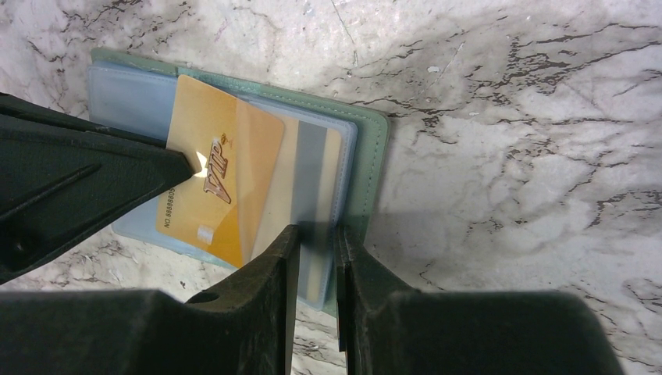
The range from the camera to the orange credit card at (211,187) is 0.162 m.
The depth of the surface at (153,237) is 0.197 m.
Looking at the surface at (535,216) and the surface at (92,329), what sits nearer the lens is the surface at (92,329).
